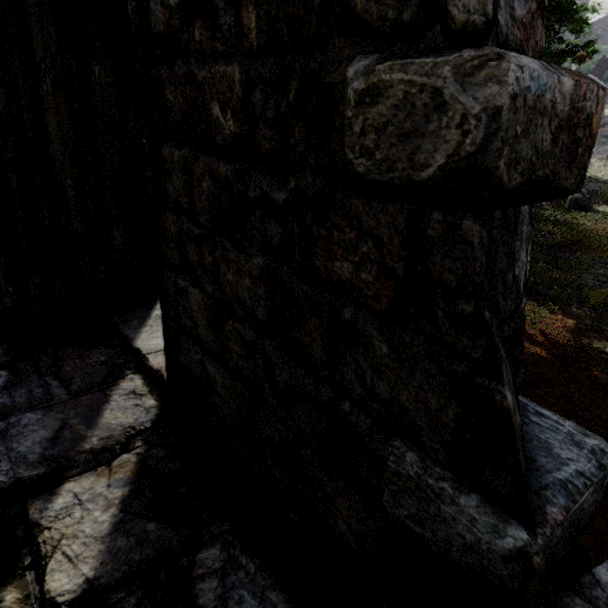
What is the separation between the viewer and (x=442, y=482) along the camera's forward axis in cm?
164

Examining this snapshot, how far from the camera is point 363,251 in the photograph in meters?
1.70

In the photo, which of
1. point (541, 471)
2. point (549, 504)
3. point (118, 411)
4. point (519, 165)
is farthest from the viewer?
point (118, 411)

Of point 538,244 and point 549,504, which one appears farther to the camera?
point 538,244

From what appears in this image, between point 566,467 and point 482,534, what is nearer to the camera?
point 482,534

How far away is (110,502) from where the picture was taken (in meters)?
3.03

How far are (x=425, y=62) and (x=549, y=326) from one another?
9328mm

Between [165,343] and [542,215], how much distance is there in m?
17.8

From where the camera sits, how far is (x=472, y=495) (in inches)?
61.7

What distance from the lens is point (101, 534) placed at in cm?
283

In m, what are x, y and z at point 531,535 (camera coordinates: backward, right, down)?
(-1.43, 0.72, 0.73)

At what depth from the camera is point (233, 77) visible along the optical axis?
6.95 feet

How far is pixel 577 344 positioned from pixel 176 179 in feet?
28.2

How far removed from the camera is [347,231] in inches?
68.9

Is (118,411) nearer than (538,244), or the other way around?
(118,411)

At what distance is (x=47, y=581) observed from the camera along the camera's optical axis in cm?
257

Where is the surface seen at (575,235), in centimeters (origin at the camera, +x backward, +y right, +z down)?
(-1413, 901, -230)

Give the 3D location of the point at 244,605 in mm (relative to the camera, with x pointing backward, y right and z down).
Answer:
(-2479, -309, 1589)

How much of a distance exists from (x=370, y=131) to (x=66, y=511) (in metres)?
2.98

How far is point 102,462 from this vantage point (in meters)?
3.33

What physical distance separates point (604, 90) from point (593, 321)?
9625mm

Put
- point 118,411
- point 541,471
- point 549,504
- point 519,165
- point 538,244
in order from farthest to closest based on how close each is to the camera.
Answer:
point 538,244
point 118,411
point 541,471
point 549,504
point 519,165

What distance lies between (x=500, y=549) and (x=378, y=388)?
2.18ft
